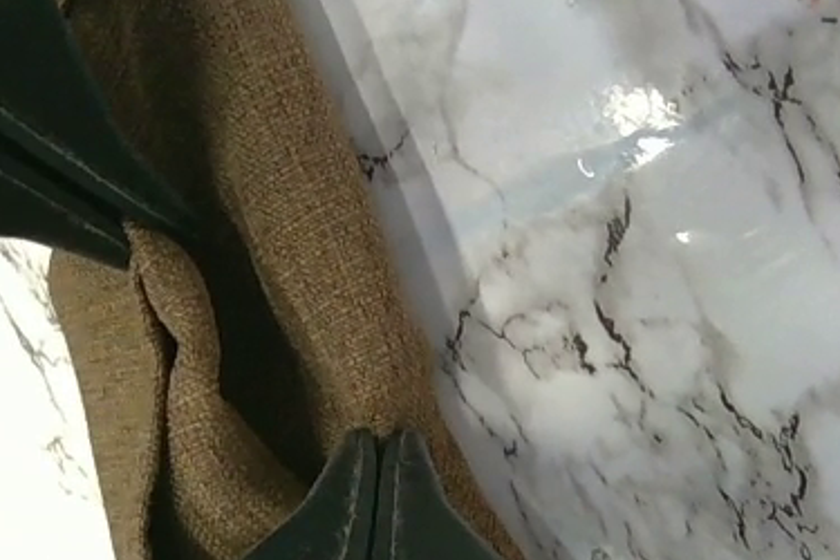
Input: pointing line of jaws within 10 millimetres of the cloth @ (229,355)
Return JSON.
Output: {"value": false}
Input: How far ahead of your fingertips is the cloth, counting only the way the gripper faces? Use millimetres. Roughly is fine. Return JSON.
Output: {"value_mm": 20}
